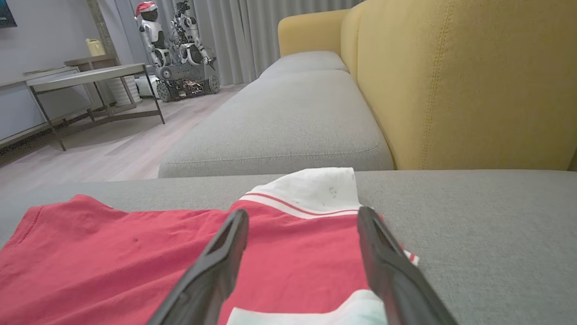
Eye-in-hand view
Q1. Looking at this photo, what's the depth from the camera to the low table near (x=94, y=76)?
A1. Roughly 189.3 centimetres

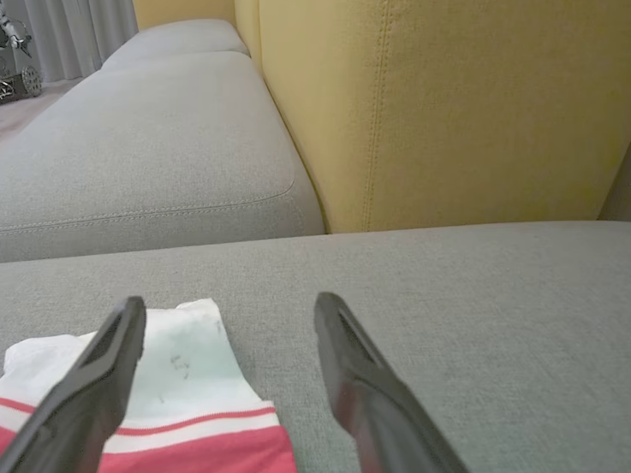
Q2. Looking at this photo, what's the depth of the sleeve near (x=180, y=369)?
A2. Roughly 20.9 centimetres

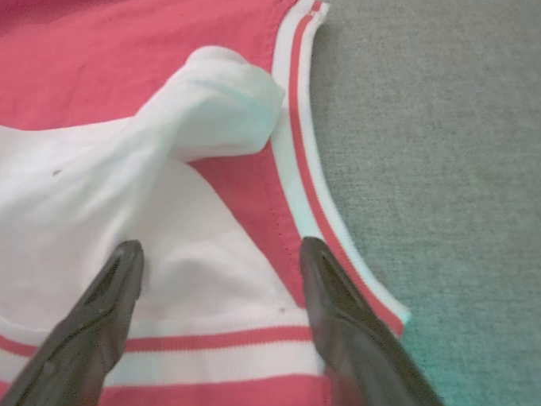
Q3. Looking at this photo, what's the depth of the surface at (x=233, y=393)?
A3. Roughly 9.8 centimetres

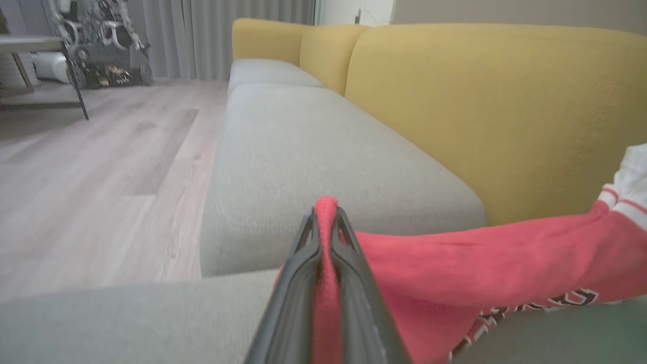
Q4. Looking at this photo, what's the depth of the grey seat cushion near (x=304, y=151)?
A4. Roughly 53.4 centimetres

